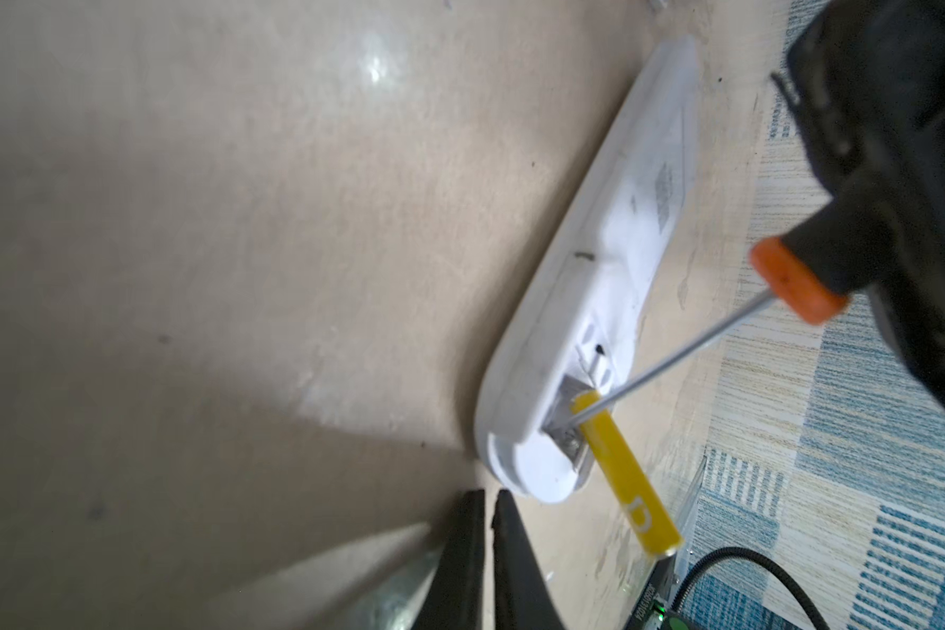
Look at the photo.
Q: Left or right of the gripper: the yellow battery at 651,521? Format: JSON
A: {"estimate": "right"}
